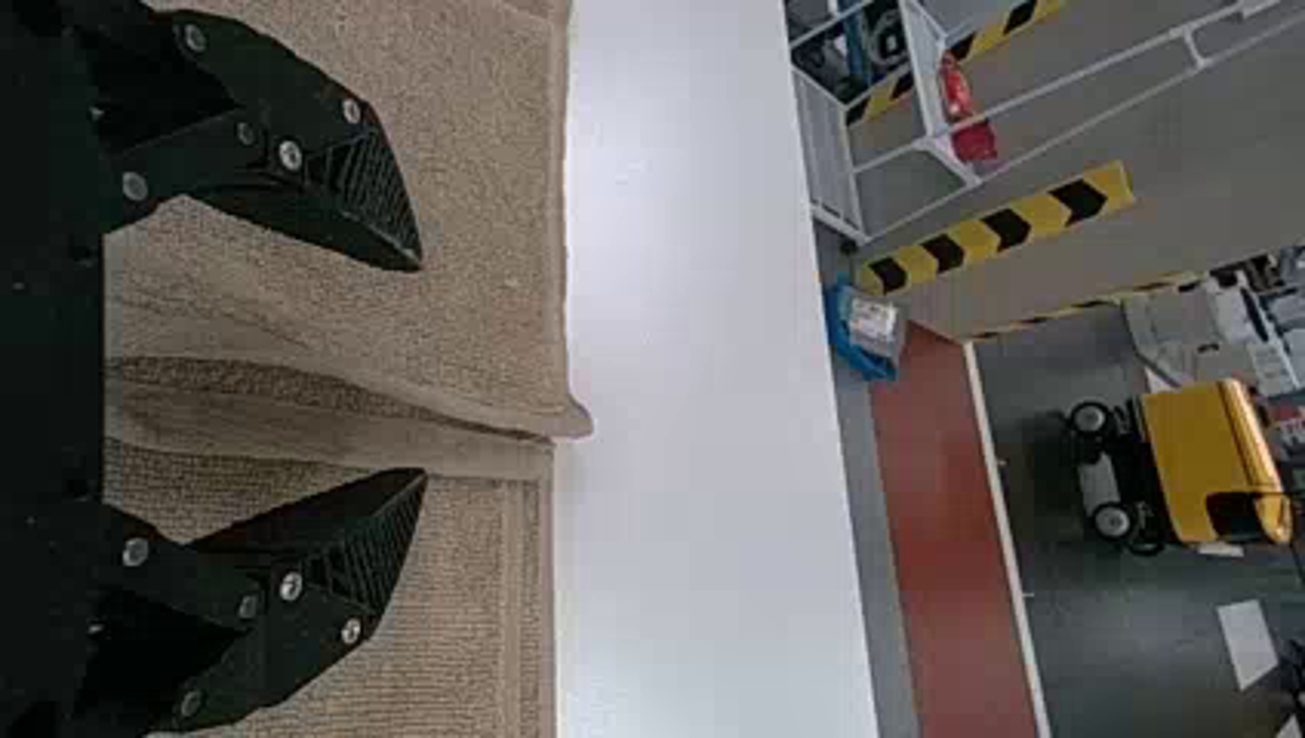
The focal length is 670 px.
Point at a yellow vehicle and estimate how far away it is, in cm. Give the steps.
Pixel: (1180, 447)
Endpoints: (1169, 393), (1193, 542)
Size in pixels = √((1193 − 1169)² + (542 − 393)²) = 151 px
Actual size ≈ 70.4 cm
Depth = focal length × actual size ÷ size in pixels = 670 × 70.4 ÷ 151 = 312.4 cm
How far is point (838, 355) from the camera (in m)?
2.083
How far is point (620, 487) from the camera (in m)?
0.286
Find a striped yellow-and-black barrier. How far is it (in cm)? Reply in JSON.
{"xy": [1044, 213], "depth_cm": 186.0}
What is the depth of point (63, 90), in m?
0.099
